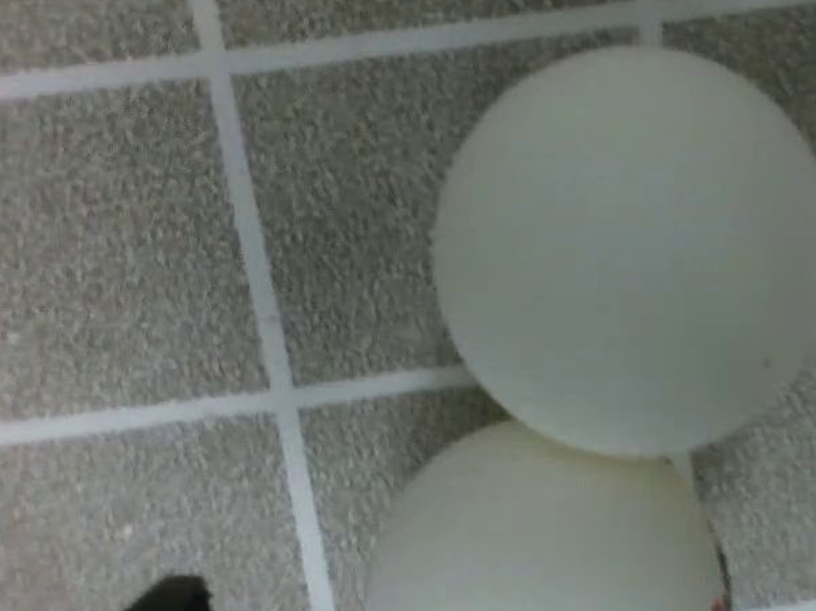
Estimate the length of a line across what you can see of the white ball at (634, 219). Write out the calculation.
Physical size ≈ 3.9 cm
Endpoints: (634, 48), (634, 453)
Size in pixels = 453 − 48 = 405 px
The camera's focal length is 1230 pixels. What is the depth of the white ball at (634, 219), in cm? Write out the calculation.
Depth = focal length × physical size ÷ size in pixels = 1230 × 3.9 ÷ 405 = 11.8 cm
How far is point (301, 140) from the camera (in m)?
0.14
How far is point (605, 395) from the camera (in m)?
0.12
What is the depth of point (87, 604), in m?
0.15
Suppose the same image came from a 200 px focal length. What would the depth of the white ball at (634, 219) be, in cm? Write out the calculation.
Depth = focal length × physical size ÷ size in pixels = 200 × 3.9 ÷ 405 = 1.9 cm
